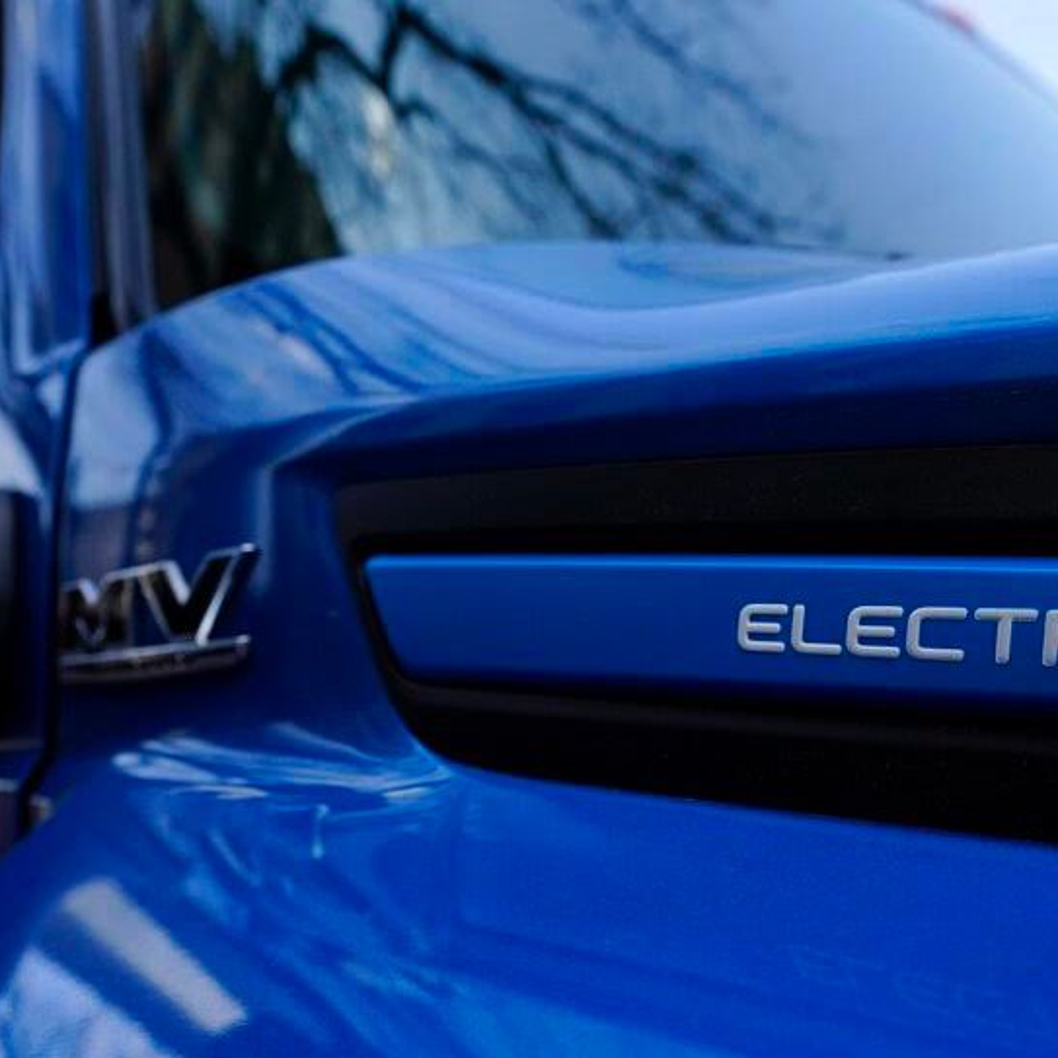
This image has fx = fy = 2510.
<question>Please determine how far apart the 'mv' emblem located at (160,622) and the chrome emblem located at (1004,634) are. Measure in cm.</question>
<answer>49.2</answer>
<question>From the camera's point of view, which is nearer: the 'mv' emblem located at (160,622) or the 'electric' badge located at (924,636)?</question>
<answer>'electric' badge</answer>
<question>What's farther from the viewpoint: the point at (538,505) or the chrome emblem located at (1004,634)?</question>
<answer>point at (538,505)</answer>
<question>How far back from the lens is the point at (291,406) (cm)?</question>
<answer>110.5</answer>
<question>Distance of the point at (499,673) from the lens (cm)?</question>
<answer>99.3</answer>
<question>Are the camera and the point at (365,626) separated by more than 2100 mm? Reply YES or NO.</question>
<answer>NO.</answer>
